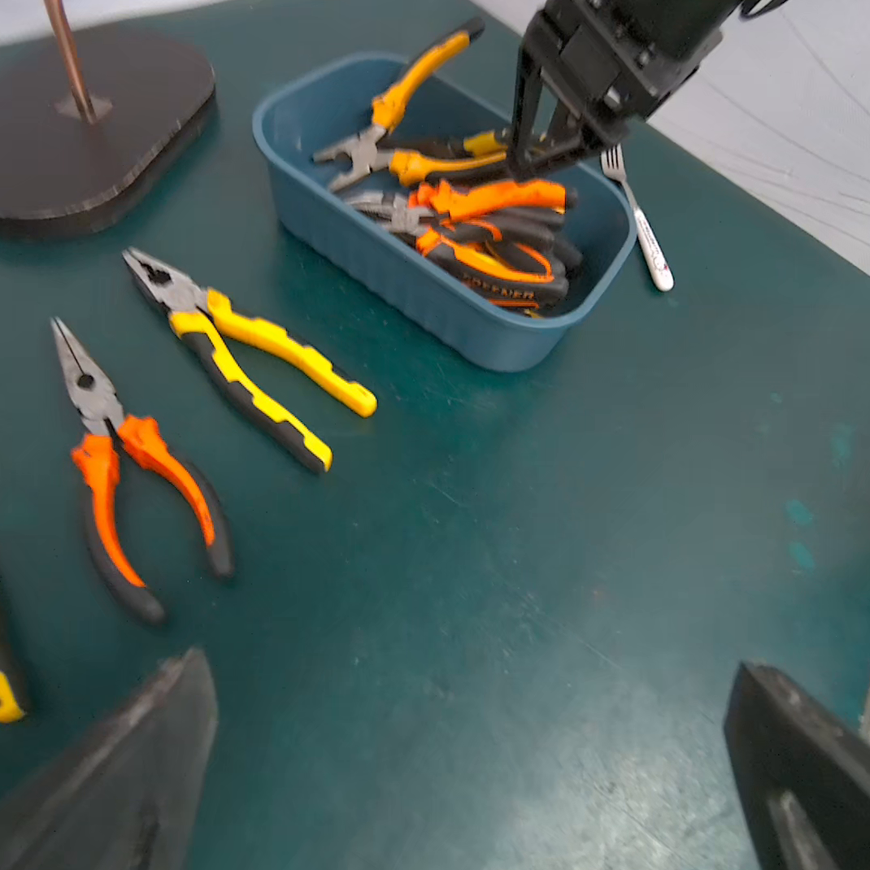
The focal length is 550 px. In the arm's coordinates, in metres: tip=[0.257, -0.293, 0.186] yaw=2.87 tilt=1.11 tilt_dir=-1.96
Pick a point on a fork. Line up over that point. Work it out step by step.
Fork: pixel (656, 254)
Spot straight below the gripper: (378, 764)
Error right in the picture ≈ 0.196 m
Error up in the picture ≈ 0.333 m
Picture right, in the arm's axes = (cos(yaw), sin(yaw)) = (cos(2.87), sin(2.87)) = (-0.963, 0.268)
Picture up, in the arm's axes = (-sin(yaw), cos(yaw)) = (-0.268, -0.963)
Move = error right × picture right + error up × picture up = 0.196 × (-0.963, 0.268) + 0.333 × (-0.268, -0.963) = (-0.278, -0.268) m
Target = tip + move = (0.257, -0.293) + (-0.278, -0.268) = (-0.021, -0.561) m
Length of the move = √((-0.278)² + (-0.268)²) = 0.386 m
Lined up before the move (within 0.02 m)? 0.386 ≥ 0.02, so no
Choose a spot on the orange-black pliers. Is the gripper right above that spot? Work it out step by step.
Orange-black pliers: pixel (93, 393)
Spot straight below the gripper: (378, 764)
Error right in the picture ≈ -0.159 m
Error up in the picture ≈ 0.146 m
Picture right, in the arm's axes = (cos(yaw), sin(yaw)) = (cos(2.87), sin(2.87)) = (-0.963, 0.268)
Picture up, in the arm's axes = (-sin(yaw), cos(yaw)) = (-0.268, -0.963)
Move = error right × picture right + error up × picture up = -0.159 × (-0.963, 0.268) + 0.146 × (-0.268, -0.963) = (0.114, -0.183) m
Target = tip + move = (0.257, -0.293) + (0.114, -0.183) = (0.371, -0.476) m
Length of the move = √(0.114² + (-0.183)²) = 0.216 m
Lined up (within 0.02 m)? 0.216 ≥ 0.02, so no
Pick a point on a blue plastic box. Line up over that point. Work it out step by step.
Blue plastic box: pixel (320, 109)
Spot straight below the gripper: (378, 764)
Error right in the picture ≈ -0.081 m
Error up in the picture ≈ 0.368 m
Picture right, in the arm's axes = (cos(yaw), sin(yaw)) = (cos(2.87), sin(2.87)) = (-0.963, 0.268)
Picture up, in the arm's axes = (-sin(yaw), cos(yaw)) = (-0.268, -0.963)
Move = error right × picture right + error up × picture up = -0.081 × (-0.963, 0.268) + 0.368 × (-0.268, -0.963) = (-0.021, -0.376) m
Target = tip + move = (0.257, -0.293) + (-0.021, -0.376) = (0.236, -0.669) m
Length of the move = √((-0.021)² + (-0.376)²) = 0.377 m
Lined up before the move (within 0.02 m)? 0.377 ≥ 0.02, so no
